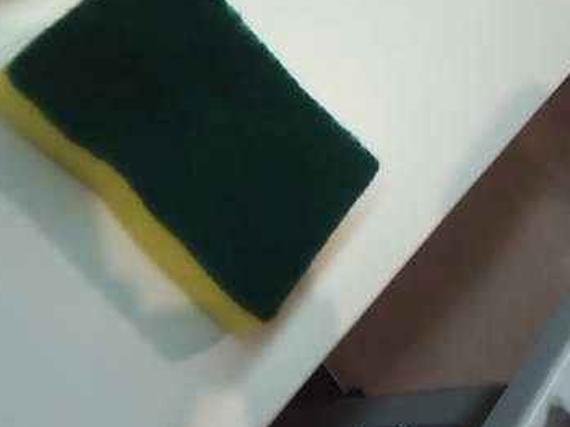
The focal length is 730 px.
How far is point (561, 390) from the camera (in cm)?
31.6
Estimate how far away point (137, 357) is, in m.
0.218
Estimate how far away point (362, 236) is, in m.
0.274
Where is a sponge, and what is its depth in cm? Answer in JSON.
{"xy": [148, 91], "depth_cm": 21.2}
